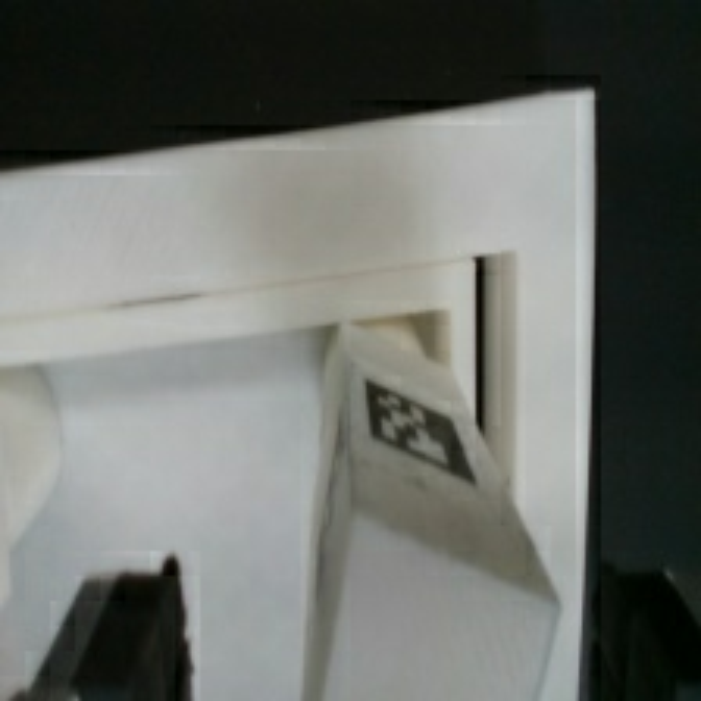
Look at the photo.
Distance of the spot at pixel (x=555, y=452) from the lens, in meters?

~0.133 meters

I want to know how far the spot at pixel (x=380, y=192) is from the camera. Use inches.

~4.7 inches

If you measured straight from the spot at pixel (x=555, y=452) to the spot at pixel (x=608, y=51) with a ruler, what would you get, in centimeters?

~7.0 centimeters

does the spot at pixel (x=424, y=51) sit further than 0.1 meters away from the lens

Yep

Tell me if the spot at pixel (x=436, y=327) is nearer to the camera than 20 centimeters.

Yep

